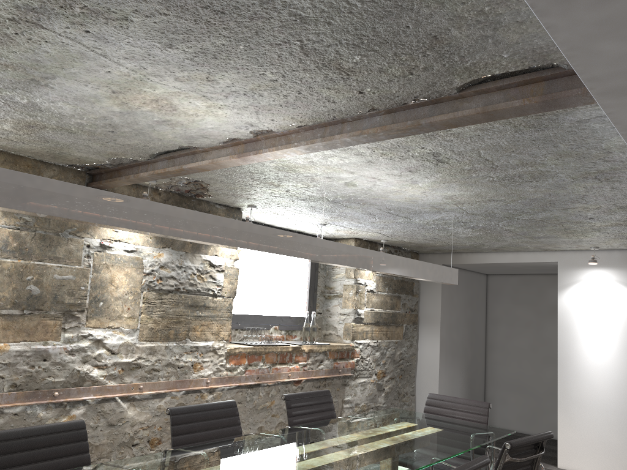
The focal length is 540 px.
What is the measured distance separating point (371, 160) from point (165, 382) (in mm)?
2129

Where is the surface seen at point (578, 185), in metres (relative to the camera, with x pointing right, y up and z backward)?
(1.44, 0.27, -2.96)

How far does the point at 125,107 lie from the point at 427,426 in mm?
2571

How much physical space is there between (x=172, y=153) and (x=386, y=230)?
101 inches

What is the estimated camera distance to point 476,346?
23.3ft

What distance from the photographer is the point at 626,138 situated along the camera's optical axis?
5.85 ft

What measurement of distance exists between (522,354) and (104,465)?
599 cm

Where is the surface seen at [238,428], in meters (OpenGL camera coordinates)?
(-0.43, -1.12, -3.14)

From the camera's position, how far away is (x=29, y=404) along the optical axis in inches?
117

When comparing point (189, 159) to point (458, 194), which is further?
point (458, 194)

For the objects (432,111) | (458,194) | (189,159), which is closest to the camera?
(432,111)

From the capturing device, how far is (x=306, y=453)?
261cm

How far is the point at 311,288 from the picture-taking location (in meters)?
5.54

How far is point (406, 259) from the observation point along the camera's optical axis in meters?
3.30

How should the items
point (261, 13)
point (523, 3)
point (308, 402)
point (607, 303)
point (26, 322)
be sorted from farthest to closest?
point (607, 303) → point (308, 402) → point (26, 322) → point (261, 13) → point (523, 3)

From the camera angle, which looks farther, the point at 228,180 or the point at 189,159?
the point at 228,180

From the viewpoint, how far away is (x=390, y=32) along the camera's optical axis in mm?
1470

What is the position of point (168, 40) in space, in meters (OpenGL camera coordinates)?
(-0.43, 0.57, -1.59)

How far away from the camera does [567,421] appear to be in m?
5.33

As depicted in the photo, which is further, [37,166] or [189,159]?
[37,166]

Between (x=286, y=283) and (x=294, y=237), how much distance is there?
2.83 metres

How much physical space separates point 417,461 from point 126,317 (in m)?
2.02

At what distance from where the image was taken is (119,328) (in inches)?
137
